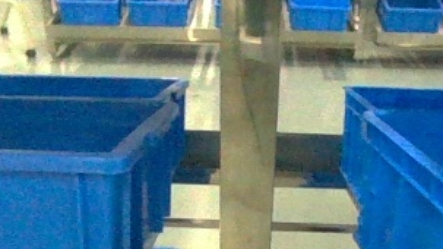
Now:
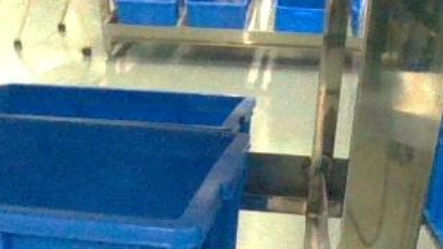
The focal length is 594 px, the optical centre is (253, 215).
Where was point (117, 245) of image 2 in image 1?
[59, 174]
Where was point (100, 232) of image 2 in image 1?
[44, 163]
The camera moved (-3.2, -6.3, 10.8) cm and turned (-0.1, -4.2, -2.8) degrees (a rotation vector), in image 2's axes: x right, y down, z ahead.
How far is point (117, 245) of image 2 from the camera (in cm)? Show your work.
Same point in image 1: (59, 174)
Lens distortion: small
Corrected for the turn = (59, 174) rotated by (0.1, 4.2, 2.8) degrees = (108, 166)
Shift in y = 166 - 245 = -79 px
Pixels from centre = 166 - 215 = -49 px
Depth = (focal length × move down - pixels from centre × move ahead) / shift = (594 × (-6.3) - (-49) × 10.8) / (-79) = (-3742.2 - (-529.2)) / (-79) = -3213 / (-79) = 40.7 cm
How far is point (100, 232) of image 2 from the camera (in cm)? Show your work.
Same point in image 1: (44, 163)
Lens distortion: small
Corrected for the turn = (44, 163) rotated by (0.1, 4.2, 2.8) degrees = (94, 154)
Shift in y = 154 - 232 = -78 px
Pixels from centre = 154 - 215 = -61 px
Depth = (focal length × move down - pixels from centre × move ahead) / shift = (594 × (-6.3) - (-61) × 10.8) / (-78) = (-3742.2 - (-658.8)) / (-78) = -3083.4 / (-78) = 39.5 cm
